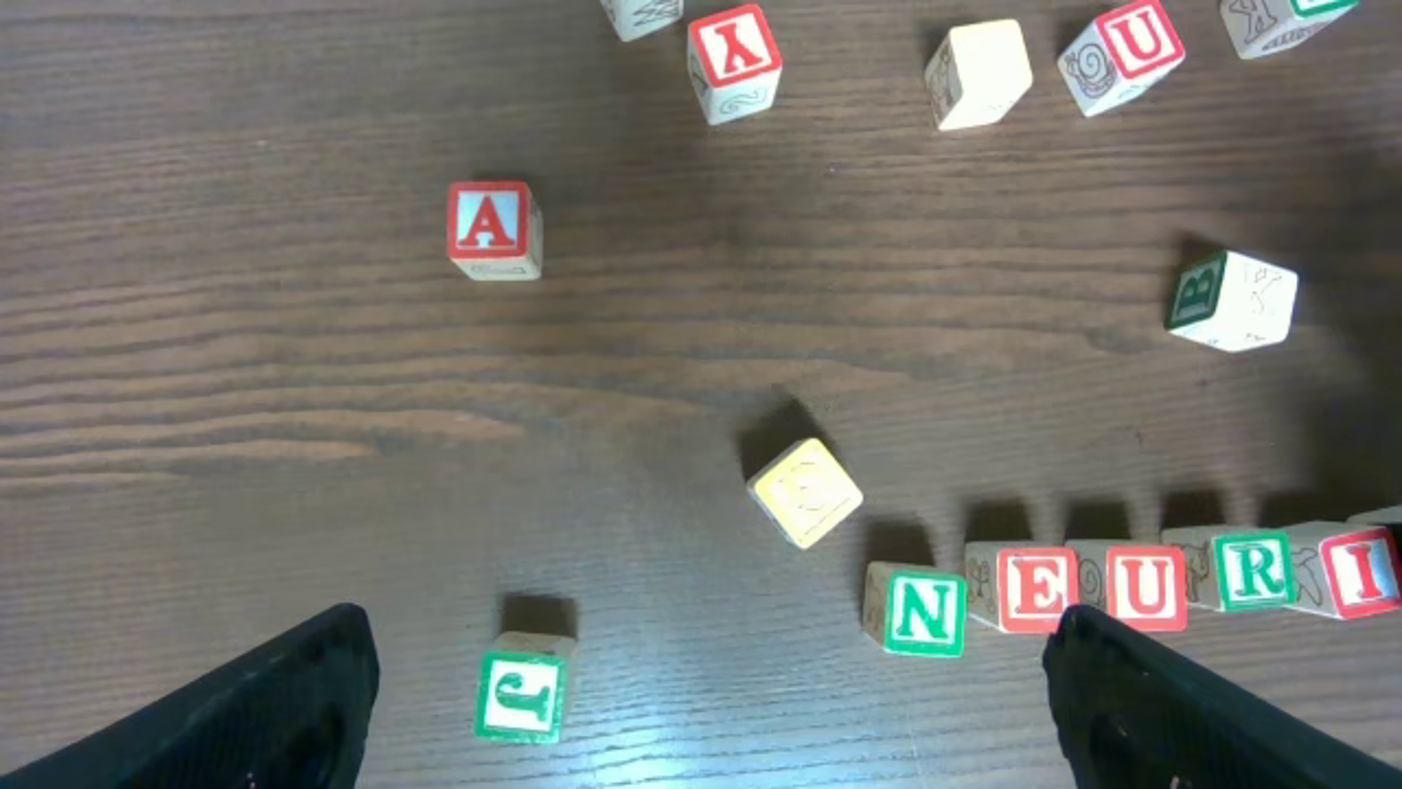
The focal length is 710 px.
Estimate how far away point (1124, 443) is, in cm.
29.9
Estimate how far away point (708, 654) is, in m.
0.282
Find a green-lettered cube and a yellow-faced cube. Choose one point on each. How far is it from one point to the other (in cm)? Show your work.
Green-lettered cube: pixel (912, 601), depth ≈ 25.8 cm
Yellow-faced cube: pixel (805, 492), depth ≈ 26.0 cm
Gap across the image ≈ 5.5 cm
Depth gap = 26.0 − 25.8 = 0.2 cm
Straight-line distance = √(gap across the image² + depth gap²) = √(5.5² + 0.2²) = 5.5 cm
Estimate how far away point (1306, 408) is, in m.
0.305
